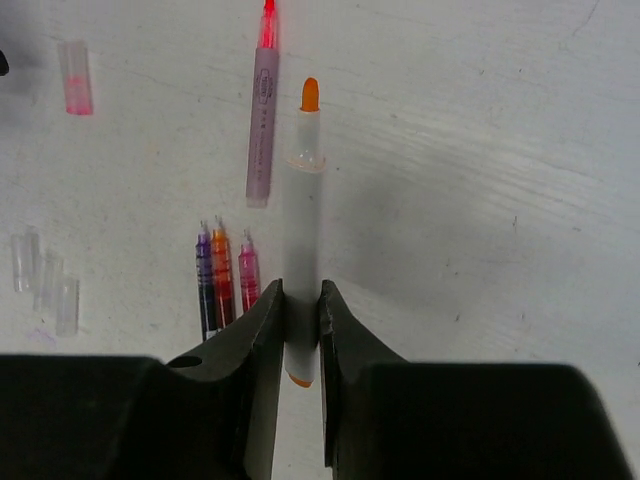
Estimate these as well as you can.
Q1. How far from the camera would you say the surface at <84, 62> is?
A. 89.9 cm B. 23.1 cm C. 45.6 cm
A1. B

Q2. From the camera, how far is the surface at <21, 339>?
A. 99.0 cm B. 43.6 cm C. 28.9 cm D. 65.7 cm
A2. C

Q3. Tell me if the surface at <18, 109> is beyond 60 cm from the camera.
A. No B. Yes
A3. A

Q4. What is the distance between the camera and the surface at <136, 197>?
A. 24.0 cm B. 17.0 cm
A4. A

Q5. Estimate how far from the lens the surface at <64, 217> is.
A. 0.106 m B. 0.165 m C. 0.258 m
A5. C

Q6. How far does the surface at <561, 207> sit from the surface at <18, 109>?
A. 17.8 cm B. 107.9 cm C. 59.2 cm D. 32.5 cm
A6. D

